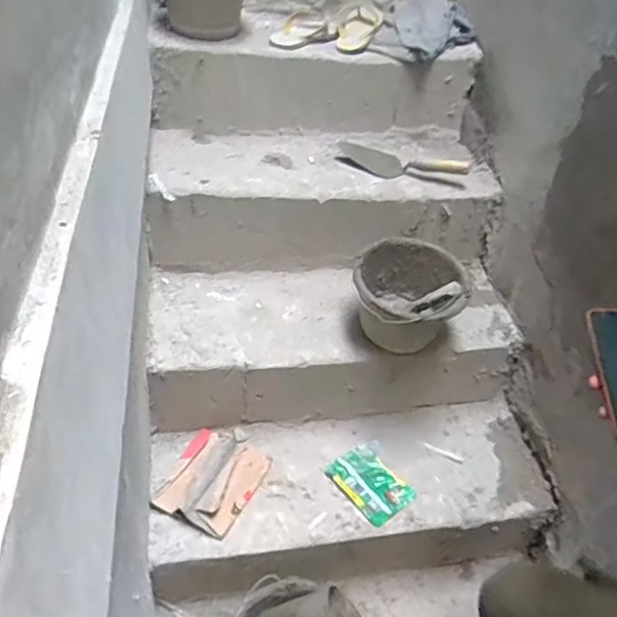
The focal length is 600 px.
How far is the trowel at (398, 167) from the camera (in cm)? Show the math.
Edges: (338, 148), (470, 171)
Physical size ≈ 30.8 cm
Size in pixels = √((470 − 338)² + (171 − 148)²) = 134 px
Distance from the camera = focal length × physical size / size in pixels = 600 × 30.8 / 134 = 137.9 cm
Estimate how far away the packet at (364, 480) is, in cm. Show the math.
Edges: (343, 453), (398, 513)
Physical size ≈ 16.6 cm
Size in pixels = √((398 − 343)² + (513 − 453)²) = 81 px
Distance from the camera = focal length × physical size / size in pixels = 600 × 16.6 / 81 = 123.0 cm
